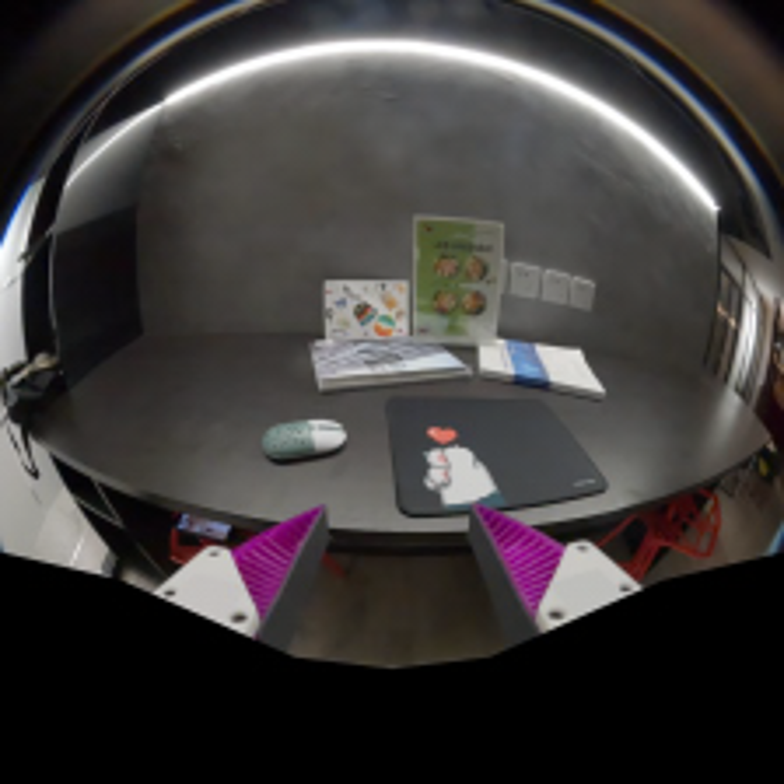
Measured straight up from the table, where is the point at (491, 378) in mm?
0 millimetres
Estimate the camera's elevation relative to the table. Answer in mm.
253 millimetres
